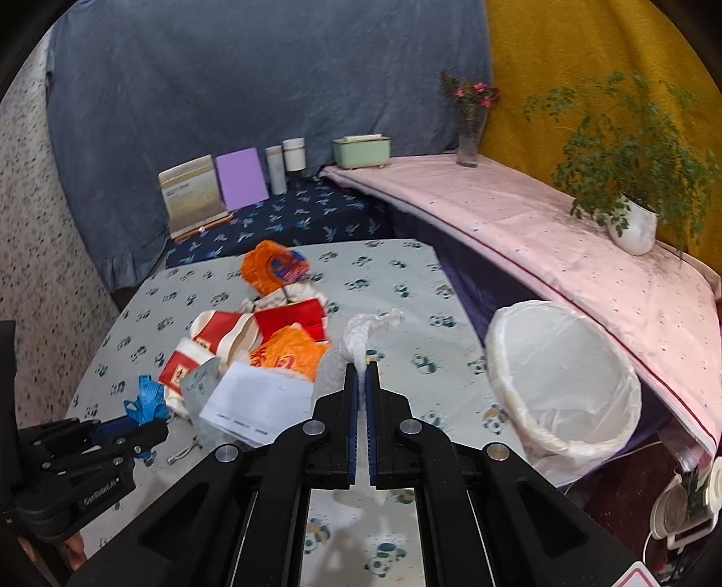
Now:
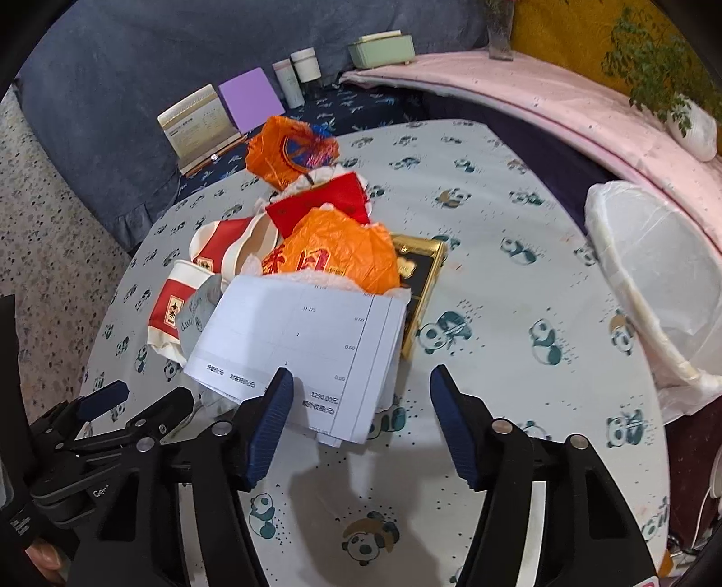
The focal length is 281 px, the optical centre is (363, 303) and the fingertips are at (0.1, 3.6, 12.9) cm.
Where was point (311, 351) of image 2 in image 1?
[283, 414]
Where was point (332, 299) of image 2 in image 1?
[297, 385]
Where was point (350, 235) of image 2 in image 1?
[308, 350]
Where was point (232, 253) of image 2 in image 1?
[226, 342]
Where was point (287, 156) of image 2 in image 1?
[270, 270]
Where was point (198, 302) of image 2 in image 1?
[203, 374]
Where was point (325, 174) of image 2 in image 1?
[297, 290]
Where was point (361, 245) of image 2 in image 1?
[315, 357]
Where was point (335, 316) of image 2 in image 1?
[299, 395]
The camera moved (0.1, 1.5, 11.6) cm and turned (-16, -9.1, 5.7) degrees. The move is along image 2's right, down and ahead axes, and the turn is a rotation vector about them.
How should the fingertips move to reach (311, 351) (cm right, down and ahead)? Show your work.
In image 1: (283, 414)
Lens distortion: too large to triangulate
Estimated depth ~ 13.6 cm
Right of the camera = (x - centre x) * depth / focal length = (311 - 363) * 13.6 / 281 = -2.5 cm
Down from the camera = (y - centre y) * depth / focal length = (351 - 303) * 13.6 / 281 = 2.3 cm
From the fingertips = (right, down, depth) - fingertips = (-2.5, 2.3, 13.6) - (0.1, 3.6, 12.9) = (-2.6, -1.3, 0.7) cm
Is that point where the fingertips would close? maybe
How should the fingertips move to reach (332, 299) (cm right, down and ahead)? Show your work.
In image 1: (297, 385)
Lens distortion: too large to triangulate
Estimated depth ~ 15.0 cm
Right of the camera = (x - centre x) * depth / focal length = (332 - 363) * 15.0 / 281 = -1.7 cm
Down from the camera = (y - centre y) * depth / focal length = (299 - 303) * 15.0 / 281 = -0.2 cm
From the fingertips = (right, down, depth) - fingertips = (-1.7, -0.2, 15.0) - (0.1, 3.6, 12.9) = (-1.8, -3.8, 2.1) cm
Is that point where the fingertips would close? no
